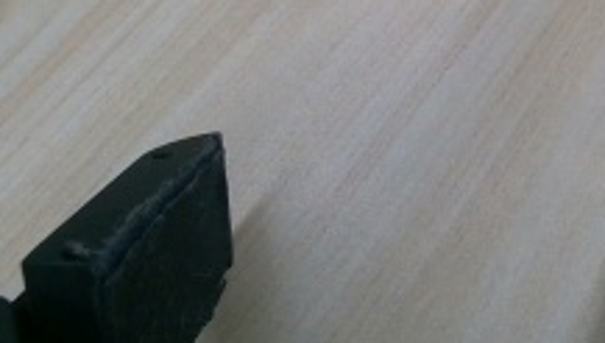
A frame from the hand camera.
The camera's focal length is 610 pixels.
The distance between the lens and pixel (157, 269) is 2.8in.
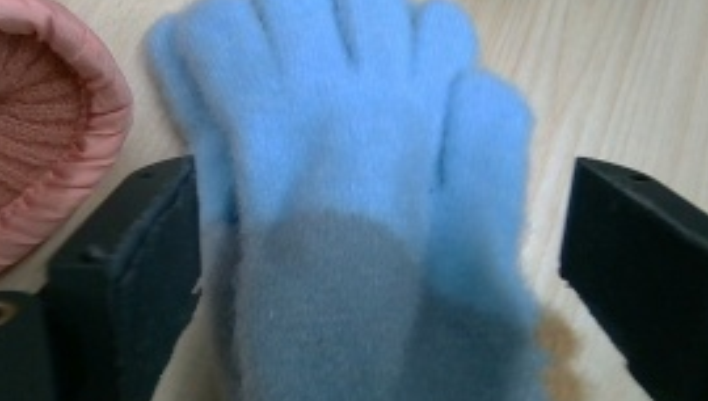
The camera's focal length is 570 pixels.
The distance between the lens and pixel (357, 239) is 3.6in.
